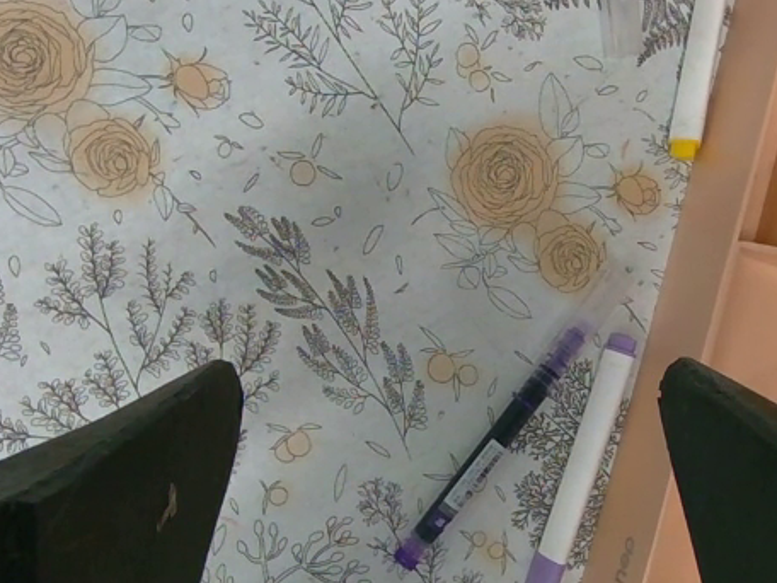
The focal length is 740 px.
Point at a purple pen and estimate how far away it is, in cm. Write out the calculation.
Pixel: (469, 479)
Edge pixels: (403, 566), (617, 282)
Size in the image = √((617 − 403)² + (566 − 282)²) = 356 px
Actual size ≈ 13.7 cm
Distance = focal length × actual size / size in the image = 740 × 13.7 / 356 = 28.5 cm
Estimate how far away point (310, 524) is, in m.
0.274
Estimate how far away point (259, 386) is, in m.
0.268
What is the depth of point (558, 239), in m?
0.293
